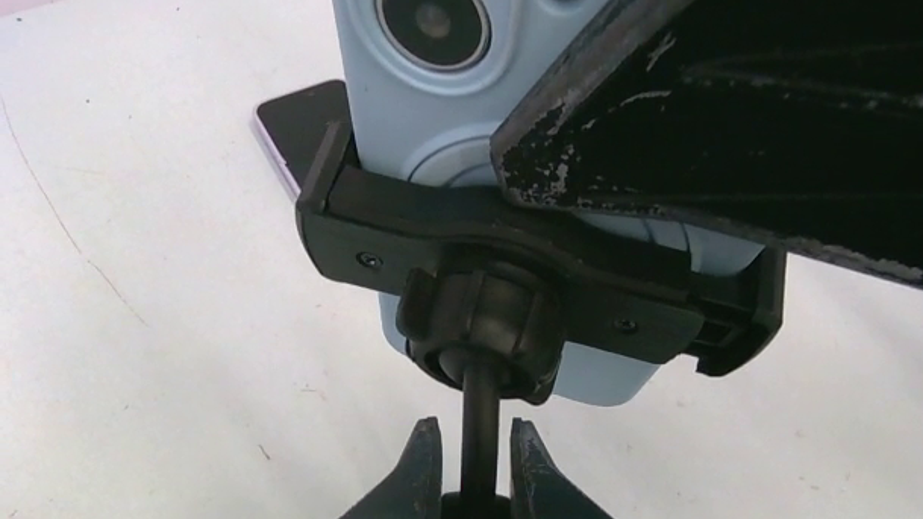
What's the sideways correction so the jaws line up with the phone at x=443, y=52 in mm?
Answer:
Roughly 6 millimetres to the left.
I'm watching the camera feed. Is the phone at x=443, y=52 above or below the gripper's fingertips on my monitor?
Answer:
In the frame, the phone at x=443, y=52 is above the gripper's fingertips.
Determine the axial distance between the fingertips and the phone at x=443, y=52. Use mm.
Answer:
The phone at x=443, y=52 is 15 millimetres ahead.
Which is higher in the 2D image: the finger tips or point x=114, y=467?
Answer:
In the 2D image, the finger tips appear higher than point x=114, y=467.
